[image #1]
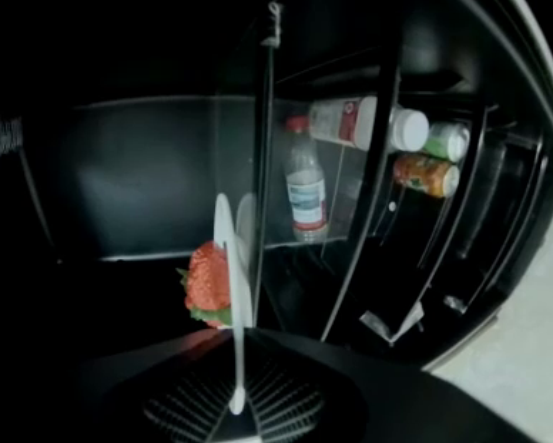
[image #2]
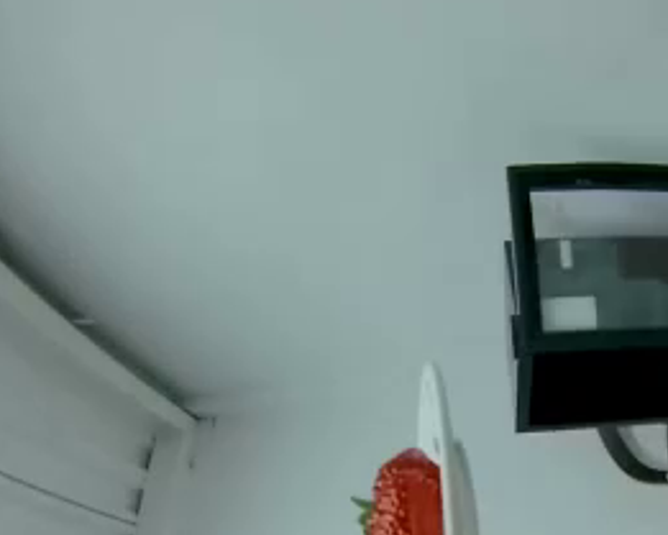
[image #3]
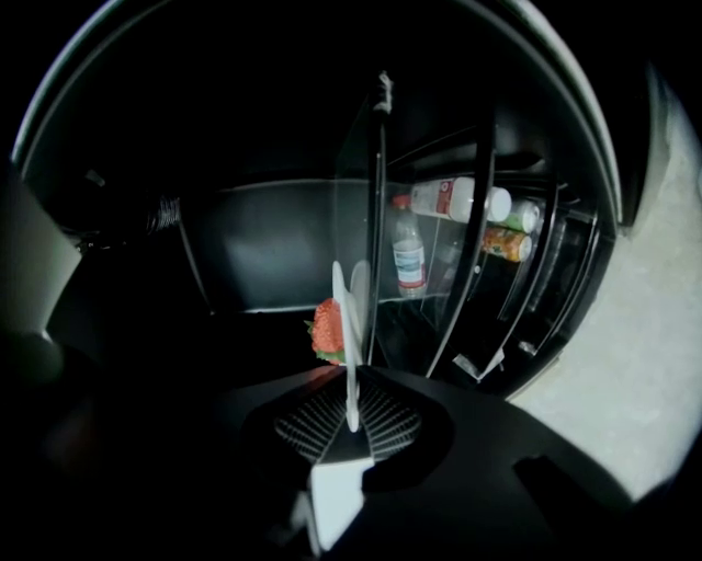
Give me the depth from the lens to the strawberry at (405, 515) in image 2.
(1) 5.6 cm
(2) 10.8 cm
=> 2
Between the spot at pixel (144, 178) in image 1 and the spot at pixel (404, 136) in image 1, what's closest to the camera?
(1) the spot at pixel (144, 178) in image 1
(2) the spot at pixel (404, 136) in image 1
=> 2
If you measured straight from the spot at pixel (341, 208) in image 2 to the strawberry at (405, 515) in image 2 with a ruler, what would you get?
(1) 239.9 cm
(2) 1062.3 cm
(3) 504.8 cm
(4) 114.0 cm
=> 4
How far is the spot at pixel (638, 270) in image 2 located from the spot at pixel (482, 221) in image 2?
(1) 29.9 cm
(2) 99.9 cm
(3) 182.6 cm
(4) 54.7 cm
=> 4
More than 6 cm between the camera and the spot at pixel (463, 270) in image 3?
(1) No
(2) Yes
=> 2
